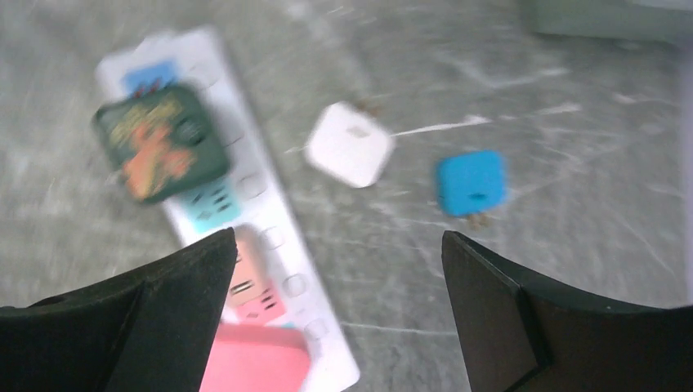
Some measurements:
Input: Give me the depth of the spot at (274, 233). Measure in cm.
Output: Approximately 26.9 centimeters
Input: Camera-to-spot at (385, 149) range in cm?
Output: Approximately 30.4 centimeters
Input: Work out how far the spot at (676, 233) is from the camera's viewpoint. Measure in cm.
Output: Approximately 43.0 centimeters
